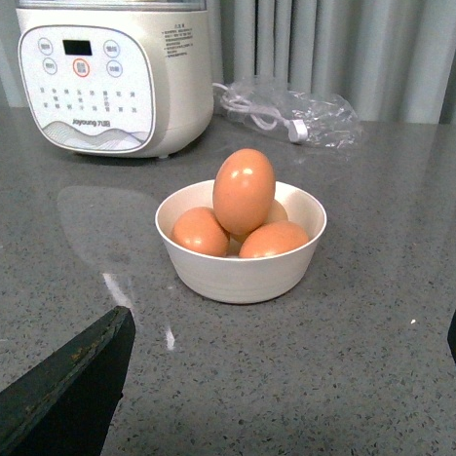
> how far do I still have to push forward to be even with the blender located at (117,80)
Use cm.
35.4 cm
> How far the fingers are from the egg located at (244,191) in cm?
16.3 cm
> my fingertips and the white bowl located at (232,280), less than 9 cm apart?
no
